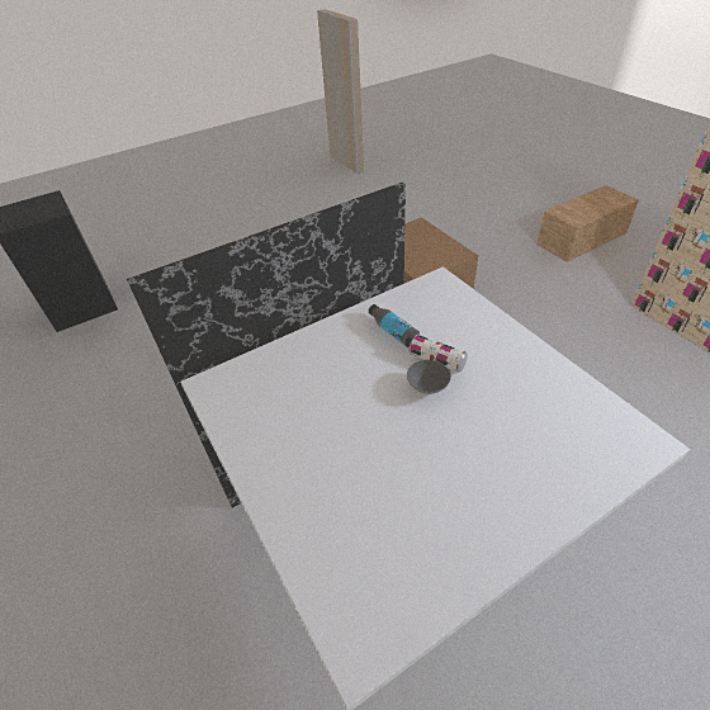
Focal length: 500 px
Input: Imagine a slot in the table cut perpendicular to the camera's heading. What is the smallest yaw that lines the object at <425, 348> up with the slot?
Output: 32°
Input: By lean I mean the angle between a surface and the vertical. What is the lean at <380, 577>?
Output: 90°
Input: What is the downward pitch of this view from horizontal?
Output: 45°
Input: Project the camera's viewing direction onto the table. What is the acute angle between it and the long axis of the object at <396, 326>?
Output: 36°
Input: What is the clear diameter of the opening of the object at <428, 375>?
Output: 0.097 m
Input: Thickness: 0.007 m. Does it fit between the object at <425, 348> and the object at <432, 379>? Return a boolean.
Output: true
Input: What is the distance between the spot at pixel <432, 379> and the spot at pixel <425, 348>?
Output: 0.078 m
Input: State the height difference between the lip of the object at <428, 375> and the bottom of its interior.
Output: 0.034 m
